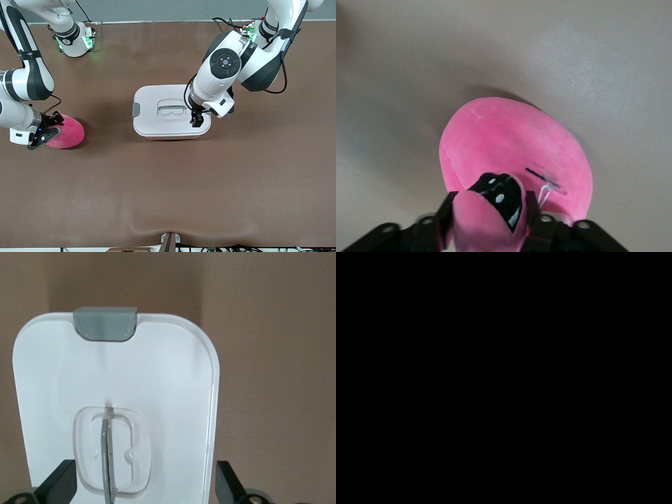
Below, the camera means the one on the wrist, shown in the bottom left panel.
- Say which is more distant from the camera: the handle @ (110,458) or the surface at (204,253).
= surface at (204,253)
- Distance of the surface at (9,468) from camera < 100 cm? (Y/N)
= Y.
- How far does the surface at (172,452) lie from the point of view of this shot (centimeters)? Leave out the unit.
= 27.0
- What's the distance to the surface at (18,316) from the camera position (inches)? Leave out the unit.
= 16.0
